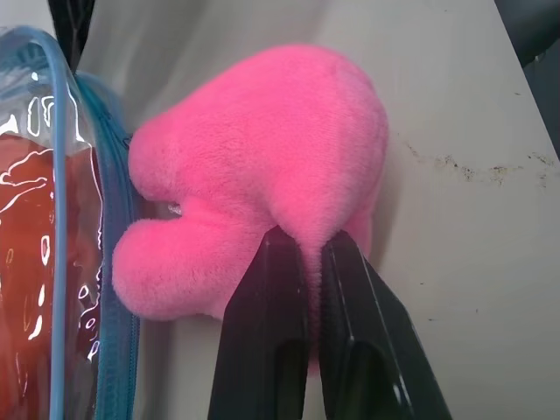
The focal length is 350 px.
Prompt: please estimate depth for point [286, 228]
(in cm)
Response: Its depth is about 8.2 cm.

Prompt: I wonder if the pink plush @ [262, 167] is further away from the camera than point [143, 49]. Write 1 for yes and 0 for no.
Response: 0

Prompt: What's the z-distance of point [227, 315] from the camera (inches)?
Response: Estimated at 2.5 in.

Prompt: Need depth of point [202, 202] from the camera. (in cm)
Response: Roughly 10.3 cm from the viewpoint.

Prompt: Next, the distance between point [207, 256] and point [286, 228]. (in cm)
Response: It's about 2.9 cm.

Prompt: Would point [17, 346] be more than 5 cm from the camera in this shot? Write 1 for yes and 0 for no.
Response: 1

